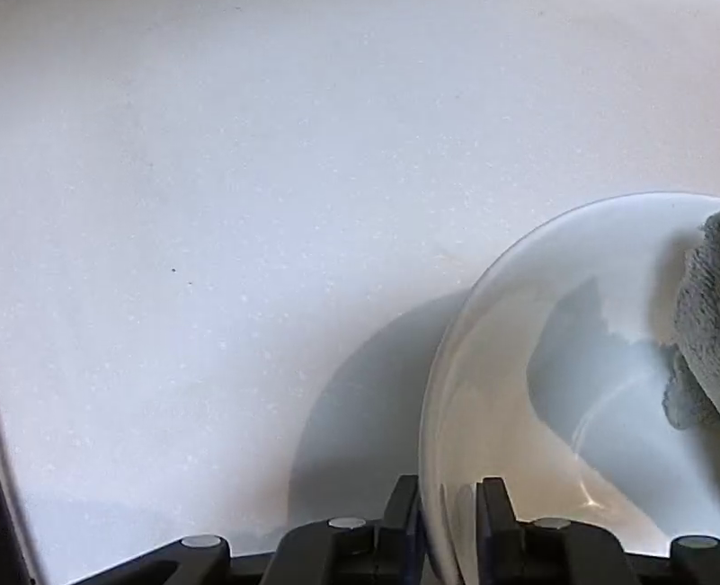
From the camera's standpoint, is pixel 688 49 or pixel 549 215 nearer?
pixel 549 215

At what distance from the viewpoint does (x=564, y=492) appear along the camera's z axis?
189 millimetres

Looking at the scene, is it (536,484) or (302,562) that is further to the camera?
(536,484)

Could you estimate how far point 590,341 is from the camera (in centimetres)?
18.6

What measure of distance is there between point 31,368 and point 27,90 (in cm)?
18.1

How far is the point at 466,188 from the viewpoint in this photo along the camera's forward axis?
0.27m

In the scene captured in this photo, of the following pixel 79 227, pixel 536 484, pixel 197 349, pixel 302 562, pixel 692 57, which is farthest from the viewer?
pixel 692 57

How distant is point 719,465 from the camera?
0.19 meters

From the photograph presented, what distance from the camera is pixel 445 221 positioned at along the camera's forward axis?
0.26 m

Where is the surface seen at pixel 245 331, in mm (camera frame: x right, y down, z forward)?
(-40, 13, 230)

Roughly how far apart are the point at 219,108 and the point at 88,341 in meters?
0.13

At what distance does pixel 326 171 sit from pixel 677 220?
15.2 cm

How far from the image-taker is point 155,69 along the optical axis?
0.33m

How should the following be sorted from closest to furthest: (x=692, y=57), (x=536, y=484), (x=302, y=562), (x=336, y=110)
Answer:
1. (x=302, y=562)
2. (x=536, y=484)
3. (x=336, y=110)
4. (x=692, y=57)

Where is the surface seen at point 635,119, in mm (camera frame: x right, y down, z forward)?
(136, -90, 306)

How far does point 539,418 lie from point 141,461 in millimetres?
126

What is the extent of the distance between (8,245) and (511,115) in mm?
235

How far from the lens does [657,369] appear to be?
194 mm

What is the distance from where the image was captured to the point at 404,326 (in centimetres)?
23.1

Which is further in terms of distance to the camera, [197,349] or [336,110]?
[336,110]

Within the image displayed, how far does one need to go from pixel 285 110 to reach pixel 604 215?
0.18 meters

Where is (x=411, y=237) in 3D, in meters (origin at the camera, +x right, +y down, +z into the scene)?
(0.020, -0.021, 0.256)

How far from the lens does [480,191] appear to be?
27.1cm
